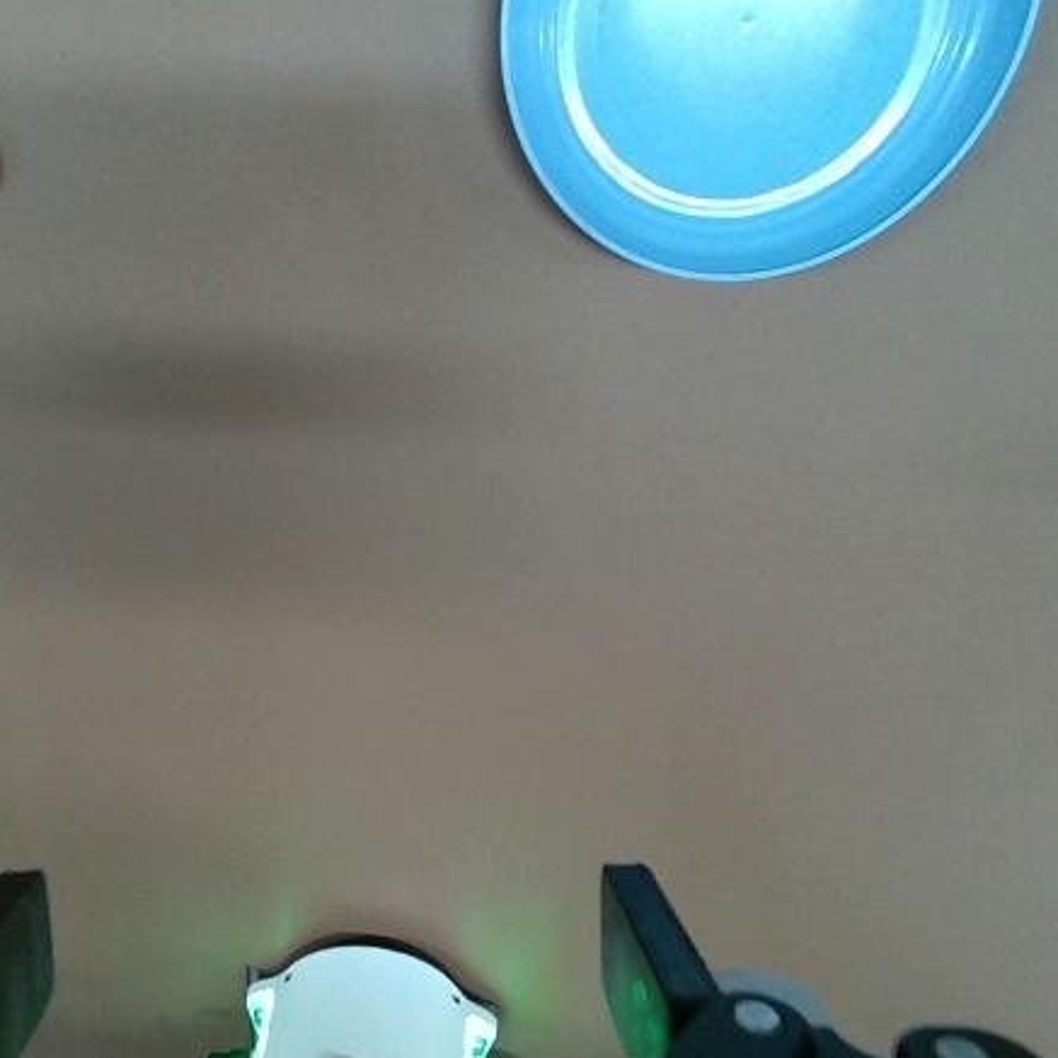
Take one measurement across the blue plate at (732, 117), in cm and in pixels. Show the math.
Real size: about 18.4 cm
Edge pixels: (514, 117), (991, 117)
Size in pixels = 991 - 514 = 477 px
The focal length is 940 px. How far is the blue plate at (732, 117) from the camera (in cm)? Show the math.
Depth = focal length * real size / size in pixels = 940 * 18.4 / 477 = 36.3 cm
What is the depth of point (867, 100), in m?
0.379
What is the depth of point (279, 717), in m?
0.578
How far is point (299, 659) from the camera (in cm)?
55.5
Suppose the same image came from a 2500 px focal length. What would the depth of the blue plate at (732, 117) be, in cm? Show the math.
Depth = focal length * real size / size in pixels = 2500 * 18.4 / 477 = 96.4 cm
